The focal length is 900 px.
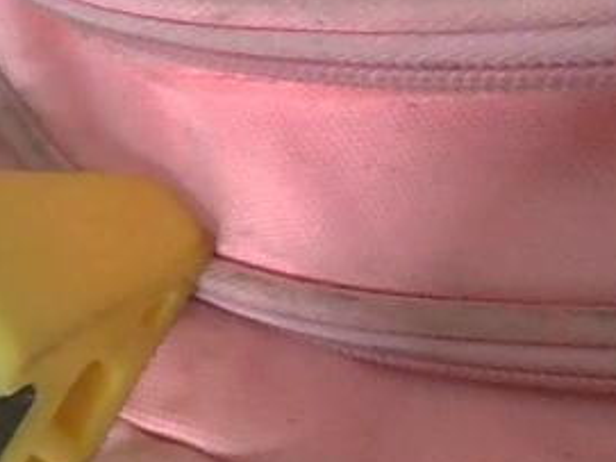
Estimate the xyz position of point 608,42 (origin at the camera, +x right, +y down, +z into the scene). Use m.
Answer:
(0.028, -0.018, 0.084)

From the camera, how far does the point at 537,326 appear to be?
3.46 inches

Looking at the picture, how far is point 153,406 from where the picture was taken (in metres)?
0.11

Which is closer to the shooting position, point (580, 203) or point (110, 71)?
point (580, 203)

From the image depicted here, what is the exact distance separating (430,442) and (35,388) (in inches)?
1.69

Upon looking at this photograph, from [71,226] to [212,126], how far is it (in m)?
0.02

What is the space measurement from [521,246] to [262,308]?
32 mm

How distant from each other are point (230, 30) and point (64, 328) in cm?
3.7

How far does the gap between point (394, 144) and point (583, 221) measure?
0.02 metres

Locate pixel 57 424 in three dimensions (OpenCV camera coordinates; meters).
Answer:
(-0.029, 0.023, 0.107)

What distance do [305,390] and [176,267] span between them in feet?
0.07

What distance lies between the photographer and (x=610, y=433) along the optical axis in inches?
3.29

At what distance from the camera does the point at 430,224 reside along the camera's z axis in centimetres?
9.3

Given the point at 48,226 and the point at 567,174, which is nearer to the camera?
the point at 567,174

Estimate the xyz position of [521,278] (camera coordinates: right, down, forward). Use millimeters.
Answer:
(22, 5, 90)

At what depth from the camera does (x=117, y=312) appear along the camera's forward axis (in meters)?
0.10

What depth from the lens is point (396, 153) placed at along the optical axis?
3.70 inches

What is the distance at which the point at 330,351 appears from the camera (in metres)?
0.10

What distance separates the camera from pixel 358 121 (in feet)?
0.31

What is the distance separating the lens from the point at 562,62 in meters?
0.09

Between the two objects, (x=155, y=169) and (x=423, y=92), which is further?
(x=155, y=169)
